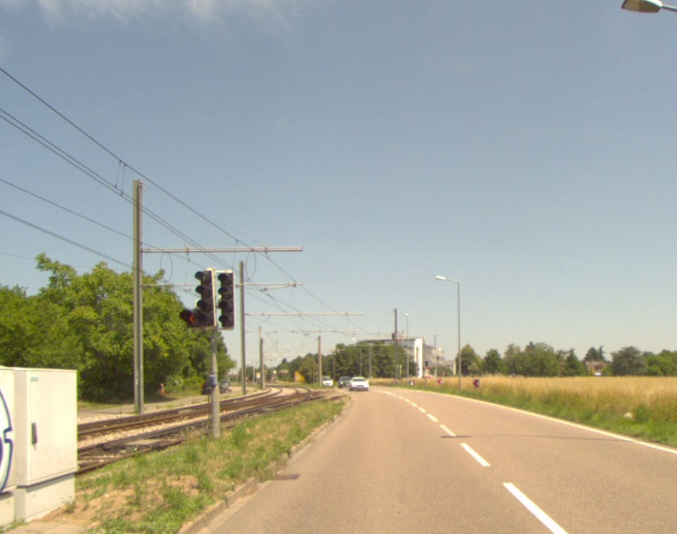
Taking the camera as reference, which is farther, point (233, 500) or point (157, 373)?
point (157, 373)

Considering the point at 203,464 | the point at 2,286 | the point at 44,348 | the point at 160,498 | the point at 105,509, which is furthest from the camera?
the point at 44,348

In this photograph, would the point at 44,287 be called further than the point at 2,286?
Yes

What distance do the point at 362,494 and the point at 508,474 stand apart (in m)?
2.61

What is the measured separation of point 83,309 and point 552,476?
3602 cm

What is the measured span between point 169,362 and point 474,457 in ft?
119

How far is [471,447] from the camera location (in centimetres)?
1144

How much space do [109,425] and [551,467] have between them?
15890 mm

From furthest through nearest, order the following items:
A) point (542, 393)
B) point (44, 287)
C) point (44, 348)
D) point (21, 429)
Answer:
point (44, 287) → point (44, 348) → point (542, 393) → point (21, 429)

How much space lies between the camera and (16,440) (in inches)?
197

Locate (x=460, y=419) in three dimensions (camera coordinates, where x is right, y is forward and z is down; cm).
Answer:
(441, 1859, 536)

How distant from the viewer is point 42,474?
5227 millimetres

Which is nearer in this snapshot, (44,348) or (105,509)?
(105,509)

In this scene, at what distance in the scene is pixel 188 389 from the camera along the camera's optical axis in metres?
57.8

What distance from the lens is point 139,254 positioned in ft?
87.5

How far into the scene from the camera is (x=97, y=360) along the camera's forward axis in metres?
38.1

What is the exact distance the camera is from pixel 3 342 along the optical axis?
24.5 metres

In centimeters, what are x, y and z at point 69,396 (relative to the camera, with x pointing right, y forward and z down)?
(-277, 582, 137)

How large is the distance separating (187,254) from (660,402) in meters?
20.6

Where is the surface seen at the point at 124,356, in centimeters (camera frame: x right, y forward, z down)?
(-1460, 3876, 627)

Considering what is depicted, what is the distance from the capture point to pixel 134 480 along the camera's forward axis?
7.03 m

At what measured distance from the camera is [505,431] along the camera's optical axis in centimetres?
1396

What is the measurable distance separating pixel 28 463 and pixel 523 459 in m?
7.87
